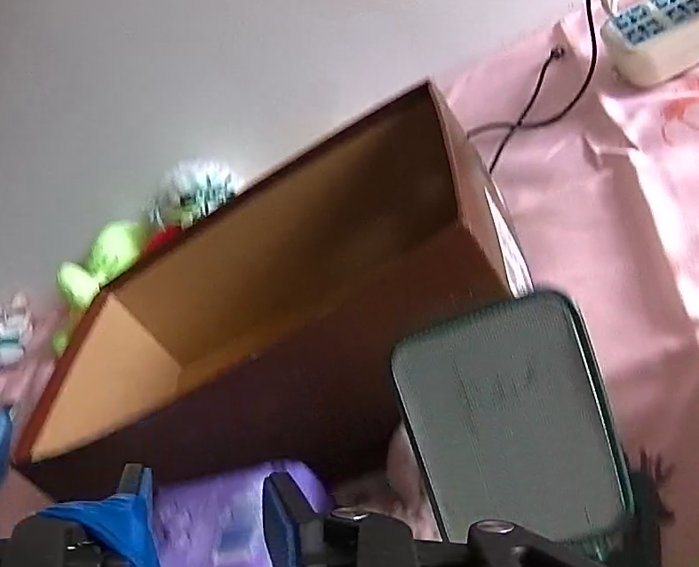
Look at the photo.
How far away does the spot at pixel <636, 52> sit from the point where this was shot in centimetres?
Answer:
Approximately 44.6 centimetres
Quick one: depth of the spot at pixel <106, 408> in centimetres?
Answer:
Approximately 46.8 centimetres
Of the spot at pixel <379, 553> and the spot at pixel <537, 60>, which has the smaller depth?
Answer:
The spot at pixel <379, 553>
